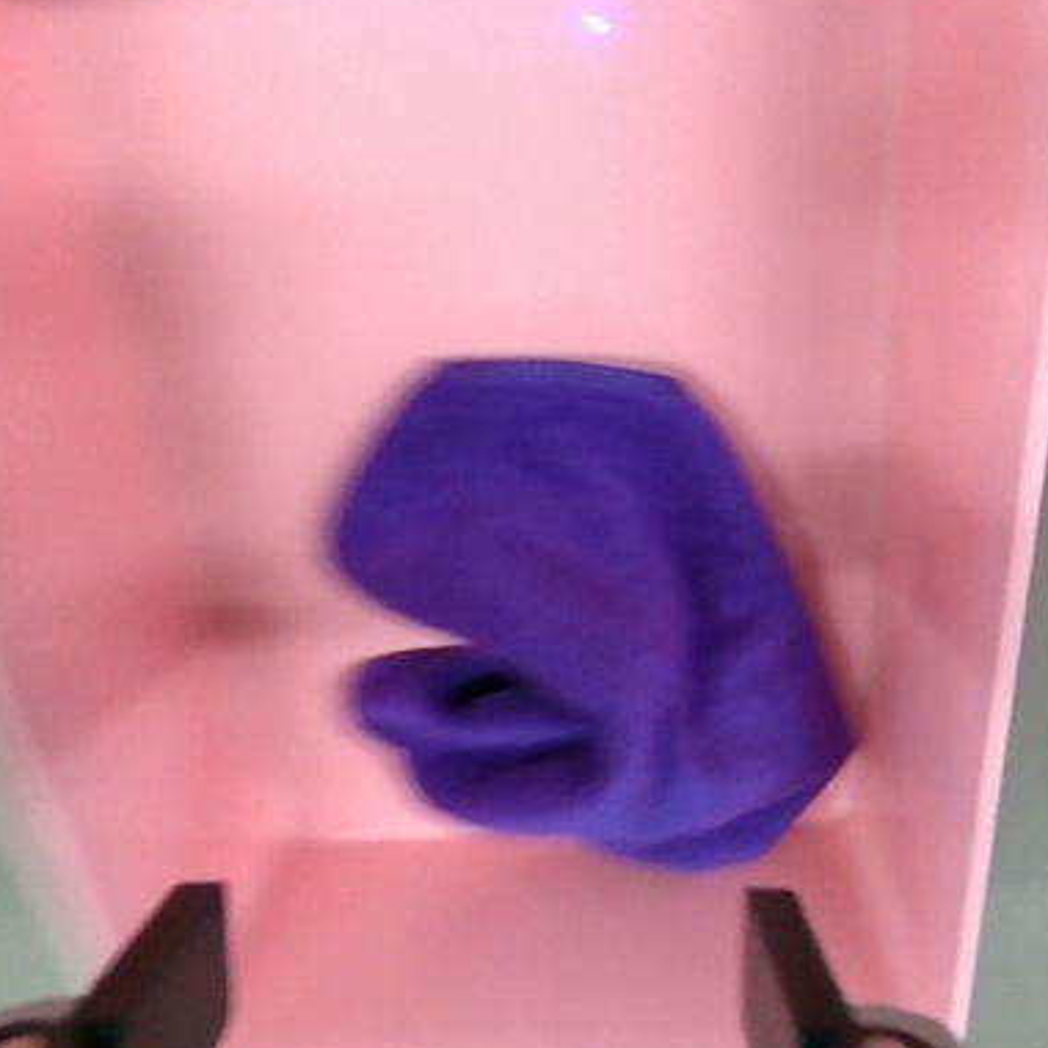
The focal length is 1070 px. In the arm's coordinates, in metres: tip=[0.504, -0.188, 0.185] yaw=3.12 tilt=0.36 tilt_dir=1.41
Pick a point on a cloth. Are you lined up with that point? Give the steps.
Cloth: pixel (599, 608)
Going straight down, the gripper lands at: (551, 476)
Error right in the picture ≈ 0.015 m
Error up in the picture ≈ -0.024 m
Picture right, in the arm's axes = (cos(yaw), sin(yaw)) = (cos(3.12), sin(3.12)) = (-1.000, 0.022)
Picture up, in the arm's axes = (-sin(yaw), cos(yaw)) = (-0.022, -1.000)
Move = error right · picture right + error up · picture up = 0.015 · (-1.000, 0.022) + (-0.024) · (-0.022, -1.000) = (-0.014, 0.024) m
Goal = tip + move = (0.504, -0.188) + (-0.014, 0.024) = (0.490, -0.164) m
Distance to move = √((-0.014)² + 0.024²) = 0.028 m
Lined up (within 0.02 m)? 0.028 ≥ 0.02, so no
